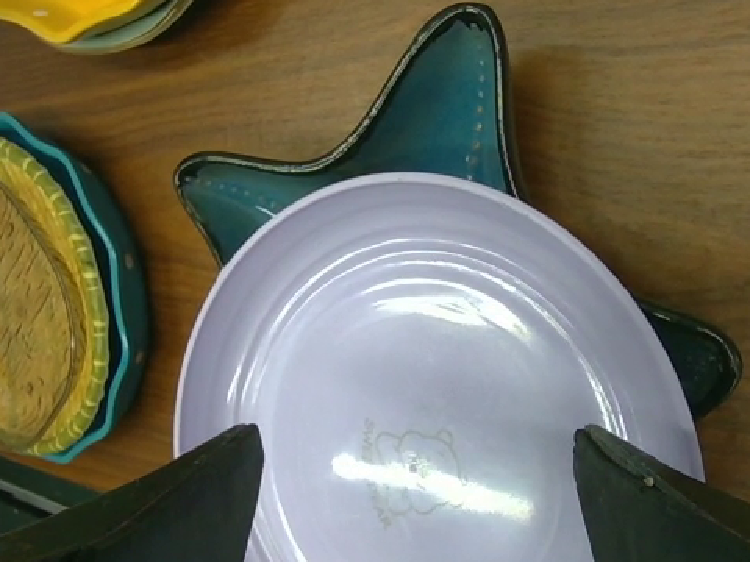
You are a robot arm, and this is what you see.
### Lateral offset, tool tip to the blue star-shaped plate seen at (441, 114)?
0.8 centimeters to the right

### How far ahead along the tool axis is the blue star-shaped plate from the TCP?
a) 18.7 centimeters
b) 10.6 centimeters
b

